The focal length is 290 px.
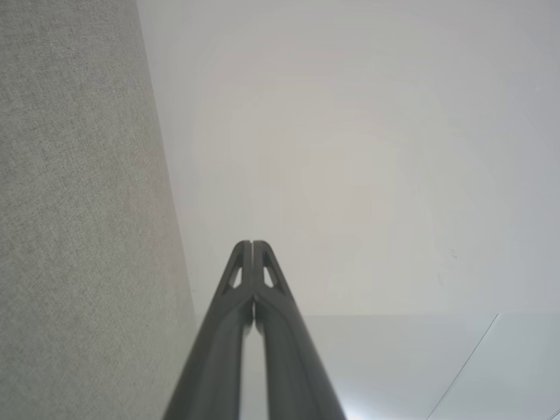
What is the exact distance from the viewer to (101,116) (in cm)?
21.6

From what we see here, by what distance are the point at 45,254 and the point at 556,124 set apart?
68.5 centimetres

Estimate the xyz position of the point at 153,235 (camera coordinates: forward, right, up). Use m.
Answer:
(0.316, -0.142, -0.029)

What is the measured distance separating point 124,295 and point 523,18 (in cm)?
60.0

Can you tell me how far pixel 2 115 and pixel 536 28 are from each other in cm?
59.9

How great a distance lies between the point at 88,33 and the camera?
0.649ft

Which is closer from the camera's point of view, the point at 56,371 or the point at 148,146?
the point at 56,371

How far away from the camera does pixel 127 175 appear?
258mm

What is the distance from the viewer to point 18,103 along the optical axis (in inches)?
5.45

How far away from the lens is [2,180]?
0.133 m

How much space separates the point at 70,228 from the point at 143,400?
22.2 centimetres

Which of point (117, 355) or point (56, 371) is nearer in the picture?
point (56, 371)

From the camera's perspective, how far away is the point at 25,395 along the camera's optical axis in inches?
5.95

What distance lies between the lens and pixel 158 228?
0.334 meters

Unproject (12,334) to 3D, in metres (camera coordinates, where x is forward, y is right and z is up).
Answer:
(0.143, -0.145, -0.068)

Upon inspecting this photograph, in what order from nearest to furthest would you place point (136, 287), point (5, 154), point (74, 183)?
point (5, 154)
point (74, 183)
point (136, 287)

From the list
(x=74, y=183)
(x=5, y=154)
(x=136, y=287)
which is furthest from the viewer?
(x=136, y=287)

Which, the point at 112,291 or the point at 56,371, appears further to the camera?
the point at 112,291

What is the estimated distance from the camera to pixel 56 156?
16.9cm

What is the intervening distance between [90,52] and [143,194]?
13.7cm

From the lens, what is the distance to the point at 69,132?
180 millimetres

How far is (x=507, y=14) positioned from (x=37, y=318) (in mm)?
609

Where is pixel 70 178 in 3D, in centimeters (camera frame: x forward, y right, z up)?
(18.2, -14.1, 2.1)
